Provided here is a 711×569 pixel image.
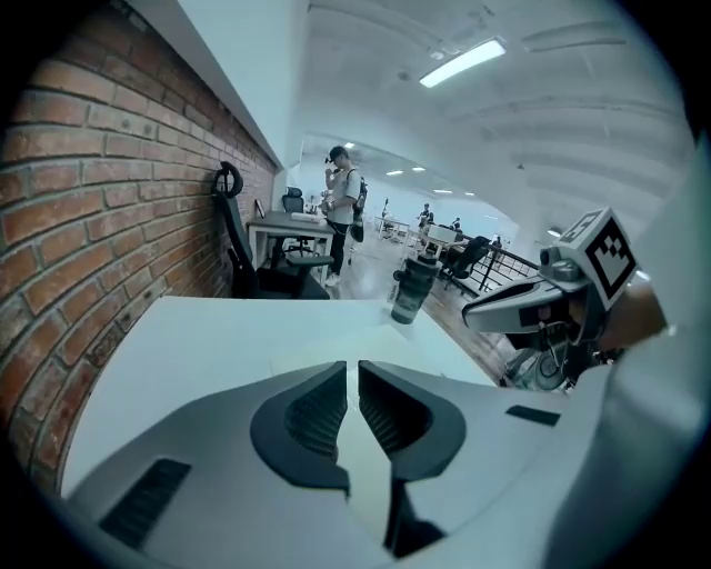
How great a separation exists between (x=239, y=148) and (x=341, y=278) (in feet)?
6.205

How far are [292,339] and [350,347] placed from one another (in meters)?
0.122

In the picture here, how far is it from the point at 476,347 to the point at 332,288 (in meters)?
1.845

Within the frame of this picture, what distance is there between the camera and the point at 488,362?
1.394 meters

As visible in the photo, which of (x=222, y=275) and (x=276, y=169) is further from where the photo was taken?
(x=276, y=169)

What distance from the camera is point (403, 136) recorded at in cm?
238.0

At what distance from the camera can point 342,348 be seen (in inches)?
13.27

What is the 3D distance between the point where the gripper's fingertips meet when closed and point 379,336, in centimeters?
30.0

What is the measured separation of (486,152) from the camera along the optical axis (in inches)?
101.82

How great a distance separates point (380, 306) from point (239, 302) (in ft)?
1.315

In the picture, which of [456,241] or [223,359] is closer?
[223,359]

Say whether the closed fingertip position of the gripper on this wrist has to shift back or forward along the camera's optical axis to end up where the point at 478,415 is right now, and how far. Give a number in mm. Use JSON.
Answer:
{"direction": "back", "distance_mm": 71}

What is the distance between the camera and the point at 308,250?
2.858 m

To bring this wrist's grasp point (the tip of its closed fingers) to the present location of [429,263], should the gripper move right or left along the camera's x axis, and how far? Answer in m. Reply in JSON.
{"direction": "right", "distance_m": 0.180}

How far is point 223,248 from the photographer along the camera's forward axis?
876 mm

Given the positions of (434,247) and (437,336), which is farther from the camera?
(434,247)

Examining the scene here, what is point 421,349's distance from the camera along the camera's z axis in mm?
375

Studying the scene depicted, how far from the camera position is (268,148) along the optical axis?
1152 mm

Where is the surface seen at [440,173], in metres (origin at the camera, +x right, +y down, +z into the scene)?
(1.789, -2.203, 2.873)

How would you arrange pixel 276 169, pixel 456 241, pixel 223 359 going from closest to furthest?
pixel 223 359
pixel 276 169
pixel 456 241

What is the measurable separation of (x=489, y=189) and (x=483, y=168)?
0.595 meters

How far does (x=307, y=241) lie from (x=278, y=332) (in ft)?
8.925

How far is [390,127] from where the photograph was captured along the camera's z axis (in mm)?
2258

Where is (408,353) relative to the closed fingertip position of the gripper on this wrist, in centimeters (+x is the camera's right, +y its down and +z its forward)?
(11.8, 11.1, 24.6)

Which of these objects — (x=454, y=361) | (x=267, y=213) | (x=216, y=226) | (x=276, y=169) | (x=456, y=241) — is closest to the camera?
(x=454, y=361)

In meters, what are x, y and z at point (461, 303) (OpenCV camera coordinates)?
(1.823, 0.375, 2.531)

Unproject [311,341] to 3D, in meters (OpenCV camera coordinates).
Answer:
(-0.086, 0.126, 0.337)
